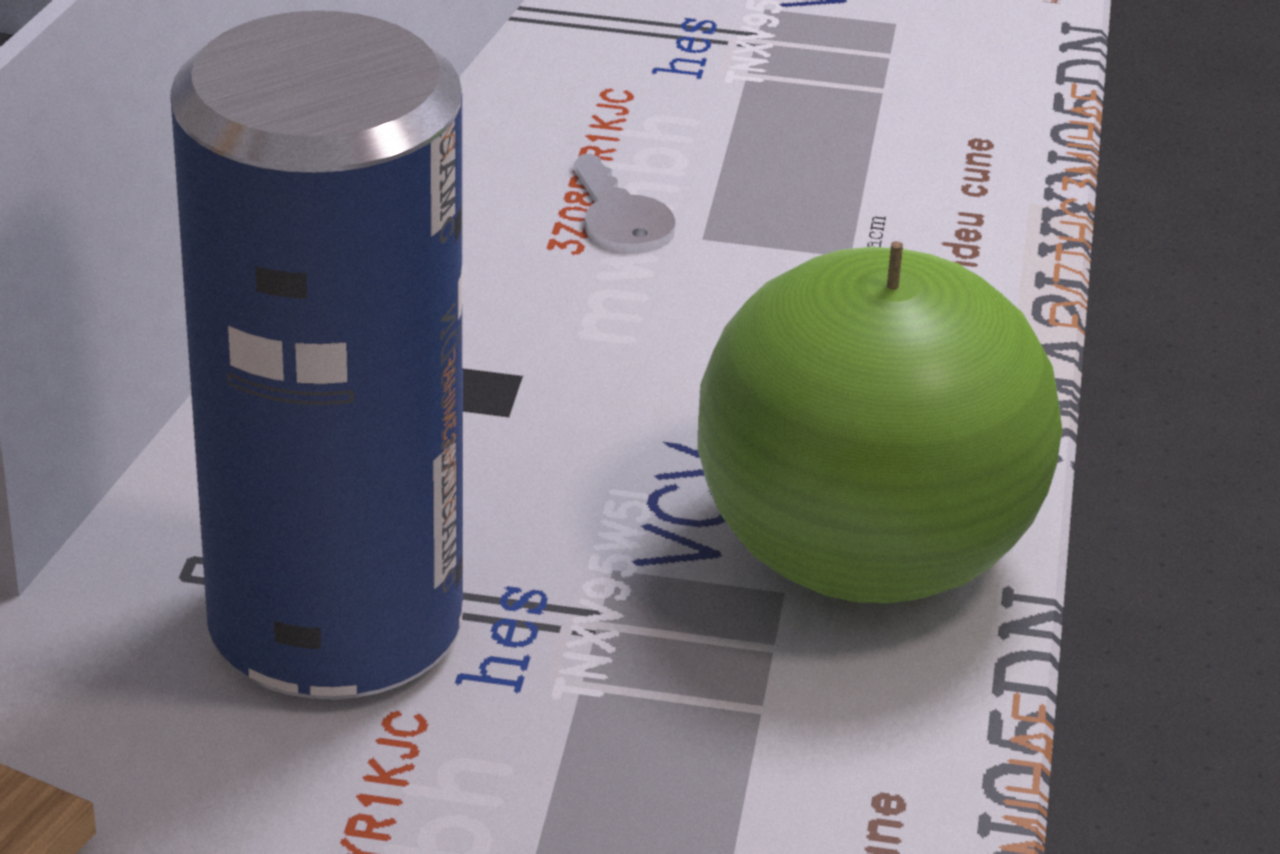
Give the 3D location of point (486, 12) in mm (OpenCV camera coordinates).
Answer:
(-42, -113, 810)

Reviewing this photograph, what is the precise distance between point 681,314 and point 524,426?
0.059 meters

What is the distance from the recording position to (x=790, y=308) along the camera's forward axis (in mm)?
604

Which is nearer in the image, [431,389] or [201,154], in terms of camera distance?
[201,154]

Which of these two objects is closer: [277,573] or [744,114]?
[277,573]

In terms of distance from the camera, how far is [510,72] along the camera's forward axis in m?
0.805

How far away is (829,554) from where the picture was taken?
1.967 feet

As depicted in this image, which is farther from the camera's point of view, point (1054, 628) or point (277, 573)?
point (1054, 628)

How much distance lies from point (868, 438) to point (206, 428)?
0.130m

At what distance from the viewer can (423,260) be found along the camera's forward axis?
1.783 feet

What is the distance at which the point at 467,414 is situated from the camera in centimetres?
68.1

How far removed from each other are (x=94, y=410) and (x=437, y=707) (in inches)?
4.08

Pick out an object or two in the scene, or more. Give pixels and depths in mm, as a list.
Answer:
- can [325, 347]: 544 mm

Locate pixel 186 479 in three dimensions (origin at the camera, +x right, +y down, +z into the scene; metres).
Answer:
(-0.101, 0.012, 0.658)

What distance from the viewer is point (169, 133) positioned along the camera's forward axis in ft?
2.098

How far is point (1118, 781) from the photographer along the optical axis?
147.1cm

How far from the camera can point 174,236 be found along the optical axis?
654 mm

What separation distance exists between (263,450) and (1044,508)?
0.625 ft
